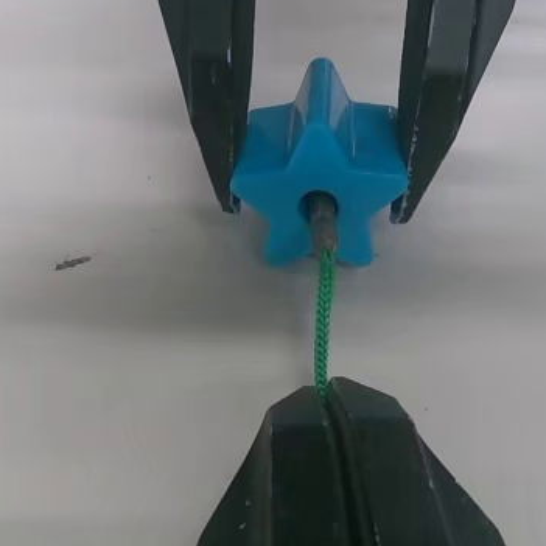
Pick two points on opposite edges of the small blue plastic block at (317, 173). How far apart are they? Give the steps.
Actual size ≈ 3.5 cm
Endpoints: (274, 264), (352, 101)
Apparent size = √((352 - 274)² + (264 - 101)²) = 181 px
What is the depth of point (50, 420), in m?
0.103
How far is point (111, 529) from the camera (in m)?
0.091
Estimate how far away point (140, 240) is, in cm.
13.3
